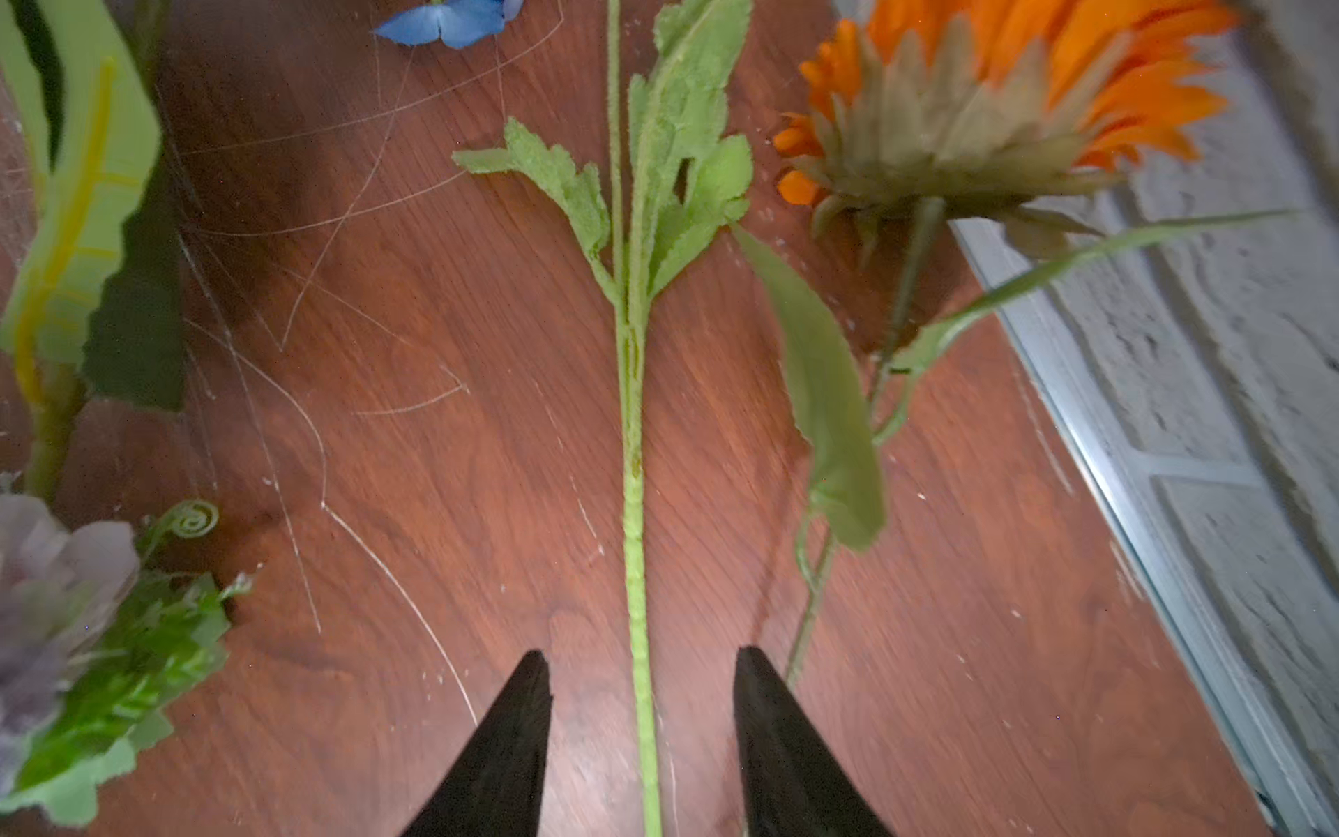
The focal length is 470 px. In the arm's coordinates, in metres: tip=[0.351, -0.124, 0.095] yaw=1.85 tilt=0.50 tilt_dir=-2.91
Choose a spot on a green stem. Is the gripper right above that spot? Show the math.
Green stem: pixel (634, 506)
Where the gripper would land: (645, 563)
Gap right in the image ≈ -0.005 m
Gap up in the image ≈ 0.020 m
Image right, in the arm's axes = (cos(yaw), sin(yaw)) = (cos(1.85), sin(1.85)) = (-0.276, 0.961)
Image up, in the arm's axes = (-sin(yaw), cos(yaw)) = (-0.961, -0.276)
Move = gap right · image right + gap up · image up = -0.005 · (-0.276, 0.961) + 0.020 · (-0.961, -0.276) = (-0.018, -0.010) m
Goal = tip + move = (0.351, -0.124) + (-0.018, -0.010) = (0.333, -0.134) m
Distance to move = √((-0.018)² + (-0.010)²) = 0.021 m
Lined up (within 0.02 m)? 0.021 ≥ 0.02, so no
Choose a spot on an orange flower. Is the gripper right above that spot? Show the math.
Orange flower: pixel (1015, 108)
Where the gripper would land: (645, 563)
Gap right in the image ≈ 0.086 m
Gap up in the image ≈ 0.118 m
Image right, in the arm's axes = (cos(yaw), sin(yaw)) = (cos(1.85), sin(1.85)) = (-0.276, 0.961)
Image up, in the arm's axes = (-sin(yaw), cos(yaw)) = (-0.961, -0.276)
Move = gap right · image right + gap up · image up = 0.086 · (-0.276, 0.961) + 0.118 · (-0.961, -0.276) = (-0.137, 0.050) m
Goal = tip + move = (0.351, -0.124) + (-0.137, 0.050) = (0.214, -0.074) m
Distance to move = √((-0.137)² + 0.050²) = 0.146 m
Lined up (within 0.02 m)? 0.146 ≥ 0.02, so no
